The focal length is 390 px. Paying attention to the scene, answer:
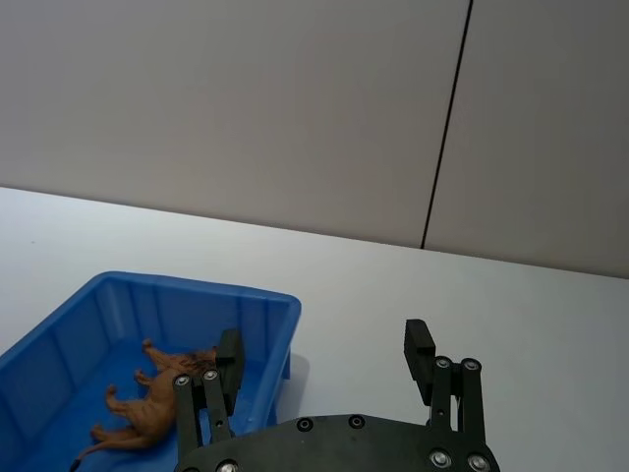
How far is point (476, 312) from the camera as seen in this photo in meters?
0.419

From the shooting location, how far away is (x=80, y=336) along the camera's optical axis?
29.9 cm

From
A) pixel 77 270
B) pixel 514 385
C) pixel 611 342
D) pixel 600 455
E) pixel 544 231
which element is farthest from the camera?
pixel 544 231

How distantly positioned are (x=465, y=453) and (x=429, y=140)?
421 millimetres

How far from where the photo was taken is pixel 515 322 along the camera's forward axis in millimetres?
407

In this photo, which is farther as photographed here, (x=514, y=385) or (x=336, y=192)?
(x=336, y=192)

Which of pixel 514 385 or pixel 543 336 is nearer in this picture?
pixel 514 385

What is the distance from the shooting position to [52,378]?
27.5 cm

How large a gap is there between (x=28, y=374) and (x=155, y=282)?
103 millimetres

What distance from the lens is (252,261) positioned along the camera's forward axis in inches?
19.18

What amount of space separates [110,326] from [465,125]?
1.409 feet

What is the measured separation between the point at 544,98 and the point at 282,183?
0.329 meters

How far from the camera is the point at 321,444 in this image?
105mm

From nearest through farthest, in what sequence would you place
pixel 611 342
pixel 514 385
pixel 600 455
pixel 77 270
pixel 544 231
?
pixel 600 455 → pixel 514 385 → pixel 611 342 → pixel 77 270 → pixel 544 231

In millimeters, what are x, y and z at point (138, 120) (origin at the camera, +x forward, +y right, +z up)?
(539, -245, 163)

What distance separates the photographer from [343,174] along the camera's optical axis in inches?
20.26

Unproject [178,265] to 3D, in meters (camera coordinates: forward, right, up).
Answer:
(0.471, -0.164, -0.036)

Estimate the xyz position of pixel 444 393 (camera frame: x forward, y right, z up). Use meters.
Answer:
(0.140, 0.048, -0.057)

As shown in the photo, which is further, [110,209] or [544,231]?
[110,209]

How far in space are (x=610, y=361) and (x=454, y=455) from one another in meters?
0.363

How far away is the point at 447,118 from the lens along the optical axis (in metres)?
0.459

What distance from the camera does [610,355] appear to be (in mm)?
369

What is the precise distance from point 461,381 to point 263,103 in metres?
0.431
